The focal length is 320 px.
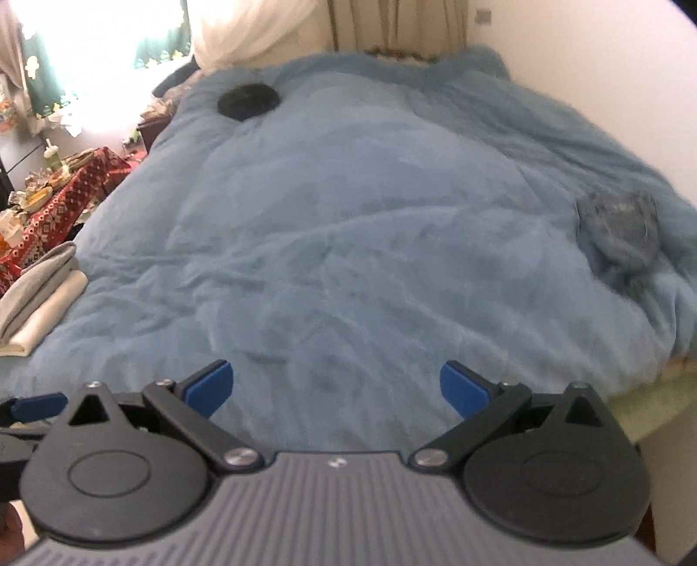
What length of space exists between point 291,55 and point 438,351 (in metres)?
1.847

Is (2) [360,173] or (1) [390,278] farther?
(2) [360,173]

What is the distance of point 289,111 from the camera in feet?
2.875

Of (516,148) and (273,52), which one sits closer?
(516,148)

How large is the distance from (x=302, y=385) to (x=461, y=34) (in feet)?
6.479

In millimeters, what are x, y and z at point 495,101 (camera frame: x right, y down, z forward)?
(535, -633, 863)

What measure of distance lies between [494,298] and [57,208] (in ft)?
5.371

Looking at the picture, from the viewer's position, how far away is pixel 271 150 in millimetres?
677

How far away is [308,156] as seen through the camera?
606mm

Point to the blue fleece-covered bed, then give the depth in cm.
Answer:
[349,218], 44.9 cm

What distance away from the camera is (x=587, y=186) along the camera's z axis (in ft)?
1.714

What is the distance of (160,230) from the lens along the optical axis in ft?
1.789

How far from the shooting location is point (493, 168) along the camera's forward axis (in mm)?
506

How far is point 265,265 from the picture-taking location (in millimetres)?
423

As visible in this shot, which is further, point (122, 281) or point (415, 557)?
point (122, 281)

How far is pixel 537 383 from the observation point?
24.2cm

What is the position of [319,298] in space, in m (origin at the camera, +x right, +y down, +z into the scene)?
(-0.017, 0.008, 0.362)

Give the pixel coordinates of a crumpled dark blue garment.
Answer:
(619, 231)

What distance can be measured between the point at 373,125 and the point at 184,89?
1.511 meters
